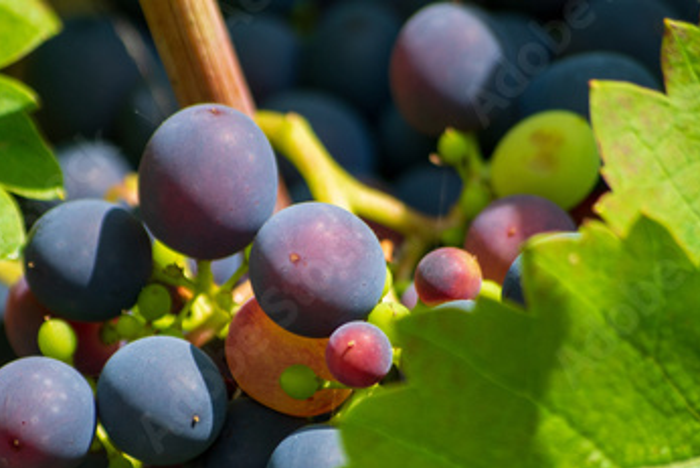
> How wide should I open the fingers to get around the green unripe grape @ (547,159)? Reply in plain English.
Approximately 13 mm.
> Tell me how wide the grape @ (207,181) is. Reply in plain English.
14 mm, roughly.
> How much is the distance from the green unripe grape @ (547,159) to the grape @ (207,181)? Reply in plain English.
I get 44 mm.
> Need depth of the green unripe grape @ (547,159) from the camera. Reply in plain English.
Depth: 179 mm.
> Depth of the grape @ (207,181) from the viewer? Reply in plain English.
Roughly 157 mm from the viewpoint.
